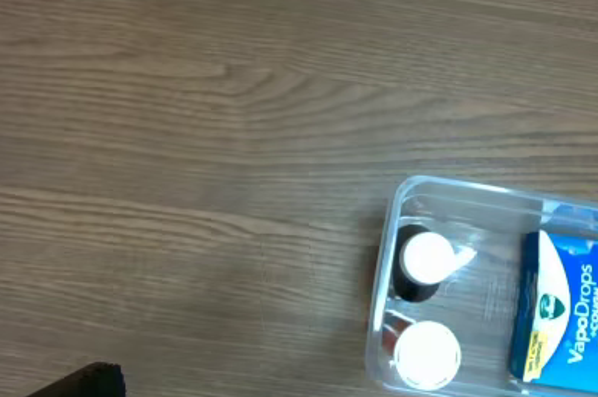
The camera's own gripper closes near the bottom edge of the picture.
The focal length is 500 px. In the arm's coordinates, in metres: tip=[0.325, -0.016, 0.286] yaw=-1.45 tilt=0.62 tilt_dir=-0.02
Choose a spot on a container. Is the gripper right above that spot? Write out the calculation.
Container: at (471, 315)
Spot straight below the gripper: (317, 319)
Offset right in the image ≈ 0.122 m
Offset up in the image ≈ 0.004 m
Image right, in the arm's axes = (cos(yaw), sin(yaw)) = (cos(-1.45), sin(-1.45)) = (0.121, -0.993)
Image up, in the arm's axes = (-sin(yaw), cos(yaw)) = (0.993, 0.121)
Move = offset right * image right + offset up * image up = 0.122 * (0.121, -0.993) + 0.004 * (0.993, 0.121) = (0.019, -0.121) m
Goal = tip + move = (0.325, -0.016) + (0.019, -0.121) = (0.344, -0.137) m
Length of the move = sqrt(0.019^2 + (-0.121)^2) = 0.122 m
Lined up (within 0.02 m)? 0.122 >= 0.02, so no
